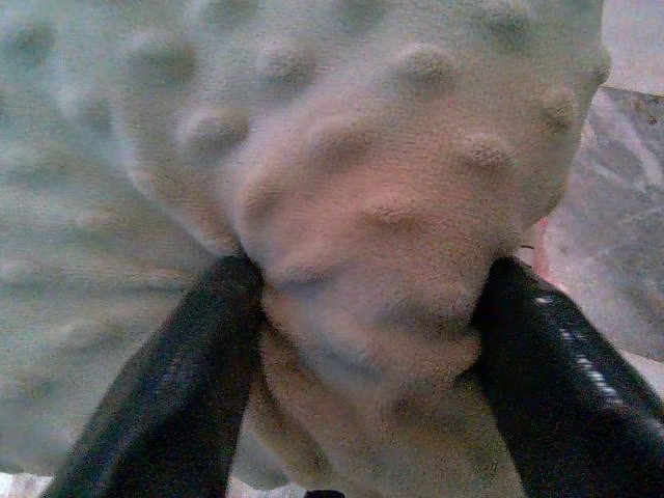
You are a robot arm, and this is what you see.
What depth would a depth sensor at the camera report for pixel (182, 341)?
About 65 mm
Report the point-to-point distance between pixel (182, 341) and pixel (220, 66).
About 52 mm
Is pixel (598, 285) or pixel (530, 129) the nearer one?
Pixel (530, 129)
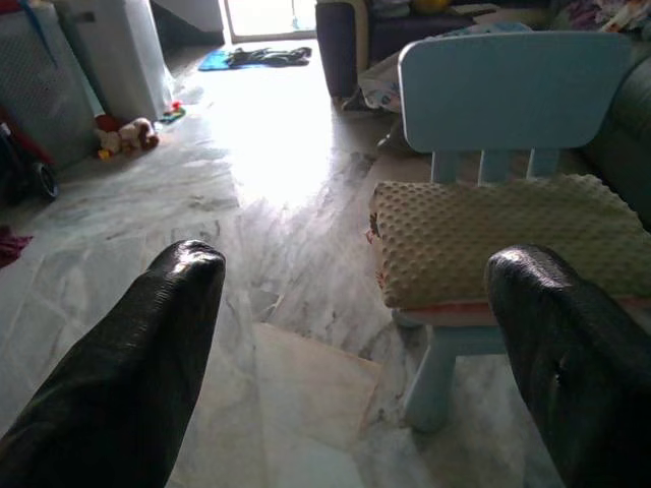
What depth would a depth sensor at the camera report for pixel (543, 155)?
About 768 mm
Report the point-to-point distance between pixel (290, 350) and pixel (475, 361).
About 434 mm
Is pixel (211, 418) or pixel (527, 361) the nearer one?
Pixel (527, 361)
